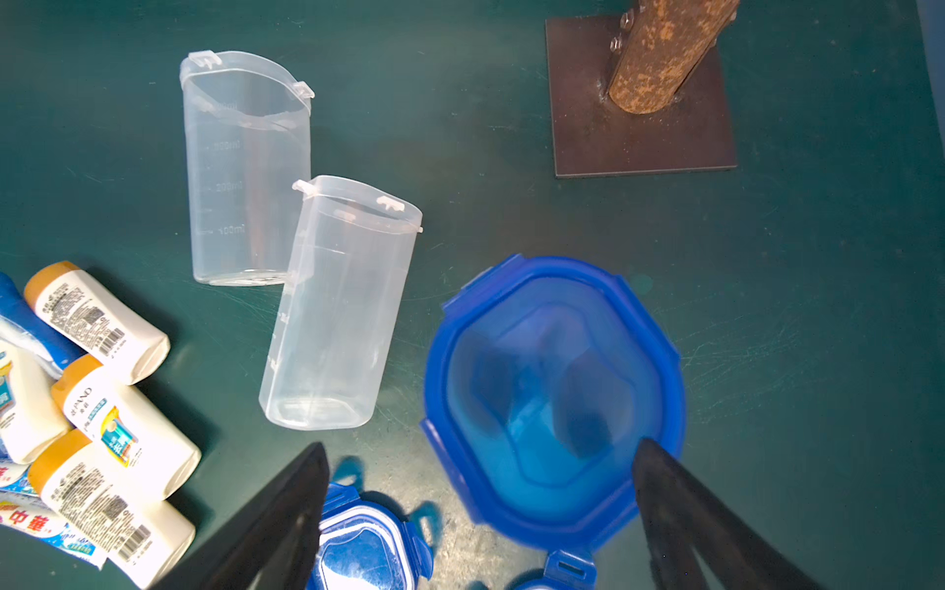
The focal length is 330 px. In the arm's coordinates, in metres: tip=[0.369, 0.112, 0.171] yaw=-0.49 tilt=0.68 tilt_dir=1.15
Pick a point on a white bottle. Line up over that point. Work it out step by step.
White bottle: pixel (110, 410)
Going straight down, the gripper lands at: (486, 396)
Offset right in the picture ≈ -0.273 m
Offset up in the picture ≈ -0.012 m
Picture right, in the arm's axes = (cos(yaw), sin(yaw)) = (cos(-0.49), sin(-0.49)) = (0.882, -0.471)
Picture up, in the arm's axes = (-sin(yaw), cos(yaw)) = (0.471, 0.882)
Move = offset right · picture right + offset up · picture up = -0.273 · (0.882, -0.471) + (-0.012) · (0.471, 0.882) = (-0.246, 0.118) m
New position = tip + move = (0.369, 0.112) + (-0.246, 0.118) = (0.123, 0.230) m
Distance to move = √((-0.246)² + 0.118²) = 0.273 m
Lined up already (within 0.02 m)? 0.273 ≥ 0.02, so no
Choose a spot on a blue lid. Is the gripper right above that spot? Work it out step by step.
Blue lid: pixel (375, 554)
Going straight down, the gripper lands at: (486, 396)
Offset right in the picture ≈ -0.077 m
Offset up in the picture ≈ -0.101 m
Picture right, in the arm's axes = (cos(yaw), sin(yaw)) = (cos(-0.49), sin(-0.49)) = (0.882, -0.471)
Picture up, in the arm's axes = (-sin(yaw), cos(yaw)) = (0.471, 0.882)
Move = offset right · picture right + offset up · picture up = -0.077 · (0.882, -0.471) + (-0.101) · (0.471, 0.882) = (-0.115, -0.053) m
New position = tip + move = (0.369, 0.112) + (-0.115, -0.053) = (0.254, 0.059) m
Distance to move = √((-0.115)² + (-0.053)²) = 0.127 m
Lined up (within 0.02 m)? 0.127 ≥ 0.02, so no
